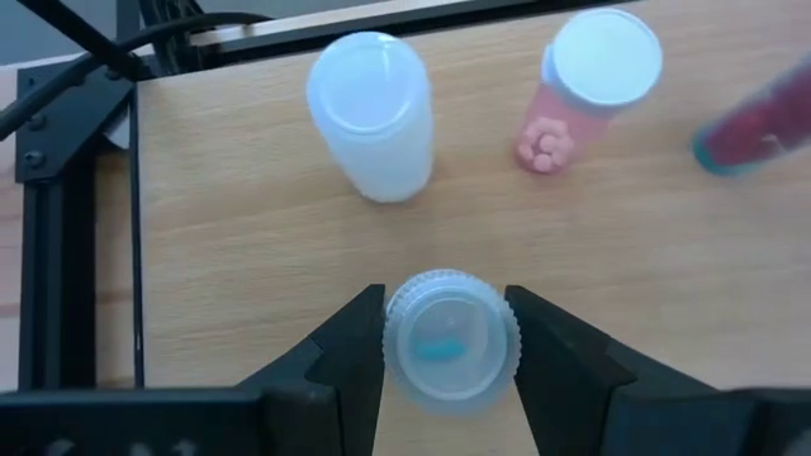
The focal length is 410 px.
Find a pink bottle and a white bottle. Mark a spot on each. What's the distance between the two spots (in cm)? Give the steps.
Pink bottle: pixel (589, 76), depth ≈ 9.8 cm
White bottle: pixel (369, 114), depth ≈ 10.3 cm
Difference across the image ≈ 5.4 cm
Depth difference = 10.3 − 9.8 = 0.5 cm
Distance = √(difference across the image² + depth difference²) = √(5.4² + 0.5²) = 5.4 cm
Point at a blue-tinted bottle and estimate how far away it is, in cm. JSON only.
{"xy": [451, 341], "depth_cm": 9.1}
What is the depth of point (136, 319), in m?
0.160
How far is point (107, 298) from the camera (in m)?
0.211
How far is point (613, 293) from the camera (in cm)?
15.1
